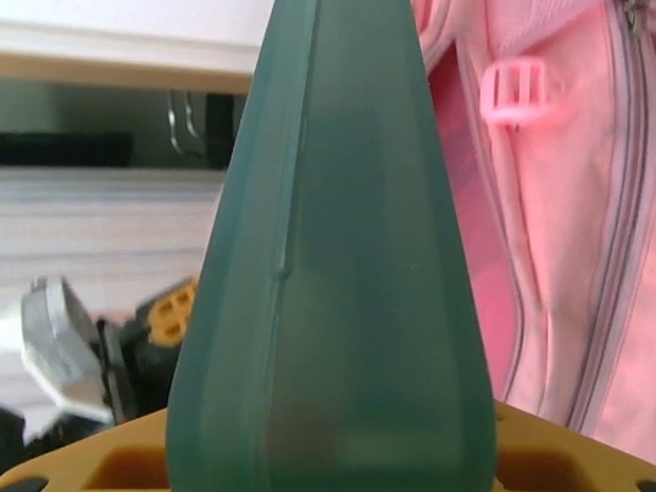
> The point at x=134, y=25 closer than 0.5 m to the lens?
No.
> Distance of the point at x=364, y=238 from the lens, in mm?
62
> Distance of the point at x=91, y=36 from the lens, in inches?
30.4
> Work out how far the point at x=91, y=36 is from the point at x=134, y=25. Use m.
0.063
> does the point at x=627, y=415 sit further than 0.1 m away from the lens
Yes.
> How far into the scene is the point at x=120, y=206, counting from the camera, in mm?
1008
